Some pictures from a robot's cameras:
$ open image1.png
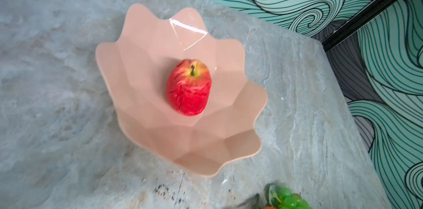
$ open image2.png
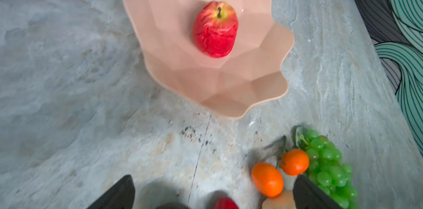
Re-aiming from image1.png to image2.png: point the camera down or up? Down
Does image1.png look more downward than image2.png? No
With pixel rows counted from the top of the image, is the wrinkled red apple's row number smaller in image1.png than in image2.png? No
